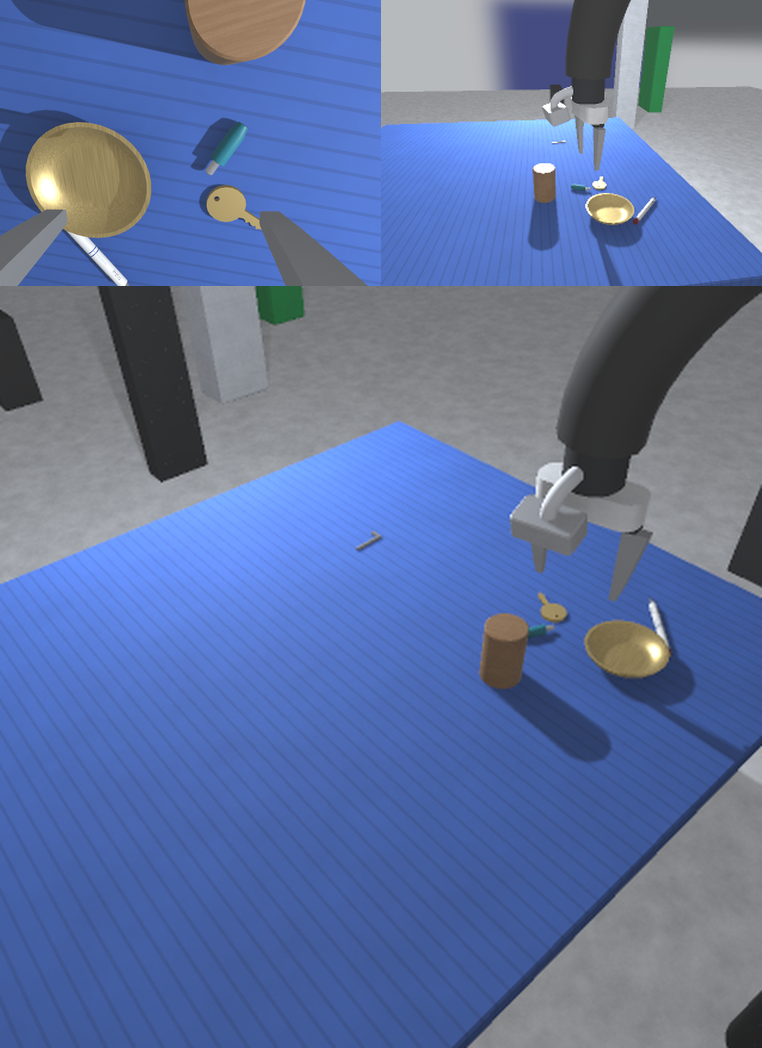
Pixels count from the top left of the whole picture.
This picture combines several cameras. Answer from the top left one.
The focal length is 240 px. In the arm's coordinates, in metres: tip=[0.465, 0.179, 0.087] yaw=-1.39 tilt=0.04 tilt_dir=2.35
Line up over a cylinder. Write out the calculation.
Cylinder: pixel (241, 27)
Going straight down, the gripper lands at: (180, 148)
Gap right in the picture ≈ 0.026 m
Gap up in the picture ≈ 0.065 m
Picture right, in the arm's axes = (cos(yaw), sin(yaw)) = (cos(-1.39), sin(-1.39)) = (0.180, -0.984)
Picture up, in the arm's axes = (-sin(yaw), cos(yaw)) = (0.984, 0.180)
Move = gap right × picture right + gap up × picture up = 0.026 × (0.180, -0.984) + 0.065 × (0.984, 0.180) = (0.069, -0.014) m
Goal = tip + move = (0.465, 0.179) + (0.069, -0.014) = (0.534, 0.165) m
Distance to move = √(0.069² + (-0.014)²) = 0.070 m
Lined up already (within 0.02 m)? 0.070 ≥ 0.02, so no
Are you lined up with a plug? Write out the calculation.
Plug: pixel (227, 146)
Going straight down, the gripper lands at: (180, 148)
Gap right in the picture ≈ 0.031 m
Gap up in the picture ≈ 0.006 m
Picture right, in the arm's axes = (cos(yaw), sin(yaw)) = (cos(-1.39), sin(-1.39)) = (0.180, -0.984)
Picture up, in the arm's axes = (-sin(yaw), cos(yaw)) = (0.984, 0.180)
Move = gap right × picture right + gap up × picture up = 0.031 × (0.180, -0.984) + 0.006 × (0.984, 0.180) = (0.011, -0.029) m
Goal = tip + move = (0.465, 0.179) + (0.011, -0.029) = (0.476, 0.150) m
Distance to move = √(0.011² + (-0.029)²) = 0.031 m
Lined up (within 0.02 m)? 0.031 ≥ 0.02, so no
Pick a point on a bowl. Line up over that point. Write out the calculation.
Bowl: pixel (89, 178)
Going straight down, the gripper lands at: (180, 148)
Gap right in the picture ≈ -0.064 m
Gap up in the picture ≈ -0.023 m
Picture right, in the arm's axes = (cos(yaw), sin(yaw)) = (cos(-1.39), sin(-1.39)) = (0.180, -0.984)
Picture up, in the arm's axes = (-sin(yaw), cos(yaw)) = (0.984, 0.180)
Move = gap right × picture right + gap up × picture up = -0.064 × (0.180, -0.984) + (-0.023) × (0.984, 0.180) = (-0.034, 0.059) m
Goal = tip + move = (0.465, 0.179) + (-0.034, 0.059) = (0.431, 0.238) m
Distance to move = √((-0.034)² + 0.059²) = 0.068 m
Lined up already (within 0.02 m)? 0.068 ≥ 0.02, so no
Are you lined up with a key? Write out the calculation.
Key: pixel (229, 205)
Going straight down, the gripper lands at: (180, 148)
Gap right in the picture ≈ 0.035 m
Gap up in the picture ≈ -0.041 m
Picture right, in the arm's axes = (cos(yaw), sin(yaw)) = (cos(-1.39), sin(-1.39)) = (0.180, -0.984)
Picture up, in the arm's axes = (-sin(yaw), cos(yaw)) = (0.984, 0.180)
Move = gap right × picture right + gap up × picture up = 0.035 × (0.180, -0.984) + (-0.041) × (0.984, 0.180) = (-0.034, -0.042) m
Goal = tip + move = (0.465, 0.179) + (-0.034, -0.042) = (0.431, 0.137) m
Distance to move = √((-0.034)² + (-0.042)²) = 0.054 m
Lined up (within 0.02 m)? 0.054 ≥ 0.02, so no
